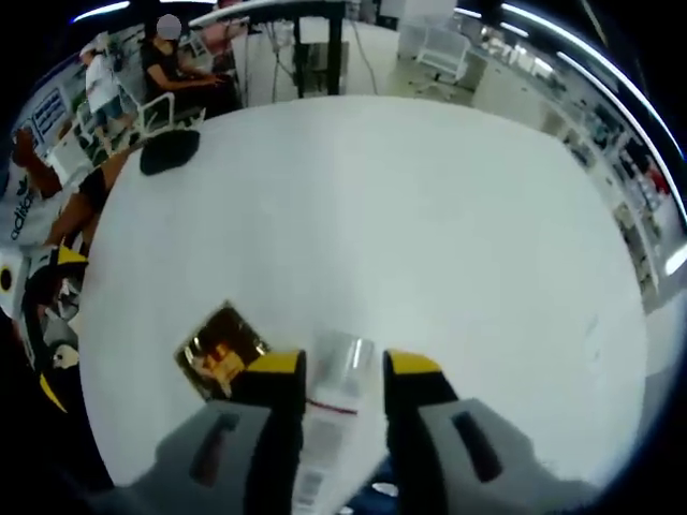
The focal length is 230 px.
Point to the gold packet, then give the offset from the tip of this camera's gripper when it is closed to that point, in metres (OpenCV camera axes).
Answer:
(220, 349), offset (-0.093, 0.009, -0.002)

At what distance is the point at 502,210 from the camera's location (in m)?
0.208

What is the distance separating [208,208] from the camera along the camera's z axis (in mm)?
177

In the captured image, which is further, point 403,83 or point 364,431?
point 403,83

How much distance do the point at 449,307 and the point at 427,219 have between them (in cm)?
8.0

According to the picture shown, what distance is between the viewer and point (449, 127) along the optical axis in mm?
282

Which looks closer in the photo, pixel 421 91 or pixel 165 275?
pixel 165 275

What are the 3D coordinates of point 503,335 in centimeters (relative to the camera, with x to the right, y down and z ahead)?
(13.4, 6.8, 14.3)

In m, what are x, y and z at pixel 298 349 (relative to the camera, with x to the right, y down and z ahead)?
(-0.028, 0.061, 0.132)

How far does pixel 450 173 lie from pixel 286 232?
191mm

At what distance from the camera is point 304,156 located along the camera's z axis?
0.704ft

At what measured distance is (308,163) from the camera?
0.209 metres

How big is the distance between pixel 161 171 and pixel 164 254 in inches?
5.23

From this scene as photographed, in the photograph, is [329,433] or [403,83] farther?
[403,83]

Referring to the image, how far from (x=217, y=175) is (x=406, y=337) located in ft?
0.744

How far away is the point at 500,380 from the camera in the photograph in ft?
0.410

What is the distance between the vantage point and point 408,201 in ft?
0.644

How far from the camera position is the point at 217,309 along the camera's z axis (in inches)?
5.43
